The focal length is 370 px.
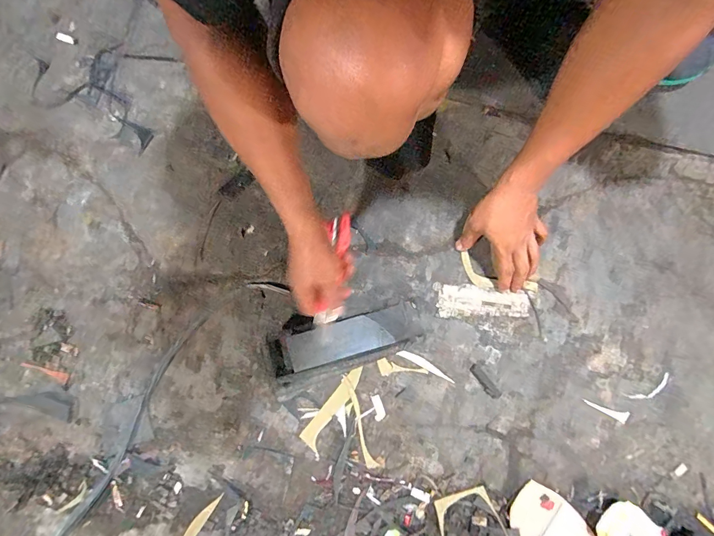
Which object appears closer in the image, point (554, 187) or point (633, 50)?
point (633, 50)

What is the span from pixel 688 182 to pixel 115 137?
943mm

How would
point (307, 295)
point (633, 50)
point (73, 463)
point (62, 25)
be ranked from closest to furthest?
point (633, 50) → point (307, 295) → point (73, 463) → point (62, 25)

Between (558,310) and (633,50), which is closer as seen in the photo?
(633,50)

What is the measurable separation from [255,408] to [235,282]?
8.04 inches

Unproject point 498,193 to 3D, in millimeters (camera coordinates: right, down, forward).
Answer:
(189, -98, 498)

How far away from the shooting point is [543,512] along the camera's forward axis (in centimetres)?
55.5

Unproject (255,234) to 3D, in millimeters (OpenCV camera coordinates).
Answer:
(-167, -56, 616)

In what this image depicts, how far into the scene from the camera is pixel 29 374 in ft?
1.98

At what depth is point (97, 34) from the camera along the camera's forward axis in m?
0.66

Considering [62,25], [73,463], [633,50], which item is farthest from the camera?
[62,25]

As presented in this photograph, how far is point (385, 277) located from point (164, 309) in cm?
36.4

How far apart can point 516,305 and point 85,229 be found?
713 millimetres

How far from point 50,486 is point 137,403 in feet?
0.55

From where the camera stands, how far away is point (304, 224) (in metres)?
0.44

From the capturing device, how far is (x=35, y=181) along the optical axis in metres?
0.63

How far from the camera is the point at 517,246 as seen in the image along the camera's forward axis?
0.53 meters

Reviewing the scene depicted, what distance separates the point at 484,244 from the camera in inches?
23.36

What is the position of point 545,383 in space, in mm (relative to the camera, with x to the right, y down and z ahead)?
(293, 179, 582)

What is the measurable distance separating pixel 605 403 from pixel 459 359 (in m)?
0.23

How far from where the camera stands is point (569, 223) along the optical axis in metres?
0.60

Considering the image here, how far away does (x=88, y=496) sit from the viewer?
56.4cm
